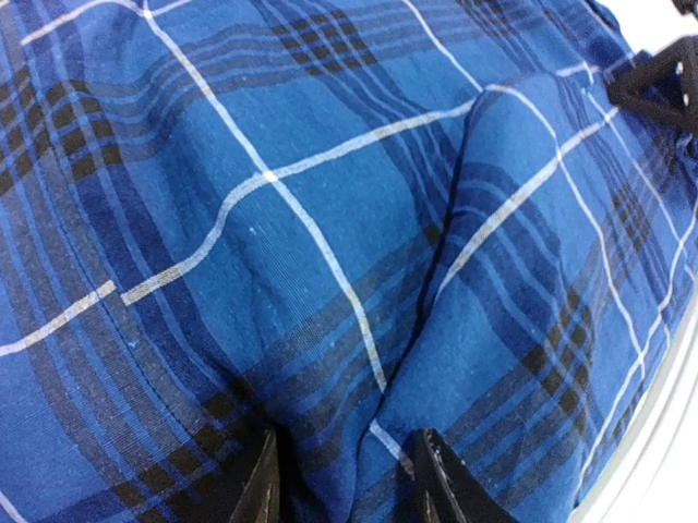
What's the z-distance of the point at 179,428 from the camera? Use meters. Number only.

0.080

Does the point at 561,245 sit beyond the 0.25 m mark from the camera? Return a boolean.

false

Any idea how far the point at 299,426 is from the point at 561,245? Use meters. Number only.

0.103

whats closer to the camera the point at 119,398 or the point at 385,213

point at 119,398

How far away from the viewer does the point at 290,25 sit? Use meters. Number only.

0.129

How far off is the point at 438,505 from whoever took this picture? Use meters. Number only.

0.066

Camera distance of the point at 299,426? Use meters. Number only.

0.082

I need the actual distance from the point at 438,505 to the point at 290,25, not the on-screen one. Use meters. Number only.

0.166

